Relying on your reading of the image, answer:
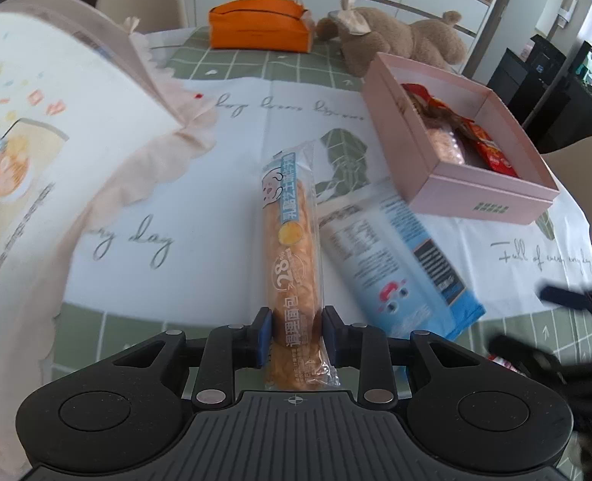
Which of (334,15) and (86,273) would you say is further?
(334,15)

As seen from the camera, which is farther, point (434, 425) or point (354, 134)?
point (354, 134)

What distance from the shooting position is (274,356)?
0.135 meters

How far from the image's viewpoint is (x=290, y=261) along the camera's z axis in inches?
5.90

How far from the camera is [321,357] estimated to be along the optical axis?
0.134m

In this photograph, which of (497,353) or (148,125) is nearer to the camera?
(497,353)

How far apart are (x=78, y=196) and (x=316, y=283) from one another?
0.618 feet

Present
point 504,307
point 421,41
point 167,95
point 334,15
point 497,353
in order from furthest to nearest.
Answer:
point 421,41 → point 334,15 → point 167,95 → point 504,307 → point 497,353

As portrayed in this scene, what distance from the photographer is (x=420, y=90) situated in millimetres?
280

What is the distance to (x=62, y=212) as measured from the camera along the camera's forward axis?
159mm

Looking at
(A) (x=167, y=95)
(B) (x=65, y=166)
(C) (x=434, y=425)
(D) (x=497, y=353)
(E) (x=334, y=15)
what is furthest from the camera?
(E) (x=334, y=15)

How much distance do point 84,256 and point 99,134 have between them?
98 millimetres

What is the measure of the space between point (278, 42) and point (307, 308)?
390 millimetres

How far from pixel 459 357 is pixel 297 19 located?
441mm

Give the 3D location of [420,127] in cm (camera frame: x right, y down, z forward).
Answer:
(10.3, -9.4, 20.6)

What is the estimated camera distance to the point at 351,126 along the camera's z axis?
291 millimetres

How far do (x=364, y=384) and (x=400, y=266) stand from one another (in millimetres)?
146

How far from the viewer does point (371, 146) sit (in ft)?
0.913

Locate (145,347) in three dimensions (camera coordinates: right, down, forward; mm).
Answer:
(-48, 34, 77)

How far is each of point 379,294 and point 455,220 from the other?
0.127 metres

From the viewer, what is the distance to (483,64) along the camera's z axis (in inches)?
81.49

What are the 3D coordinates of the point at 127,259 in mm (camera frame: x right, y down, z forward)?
(-127, 14, 188)

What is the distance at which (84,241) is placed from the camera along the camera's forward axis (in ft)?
0.598
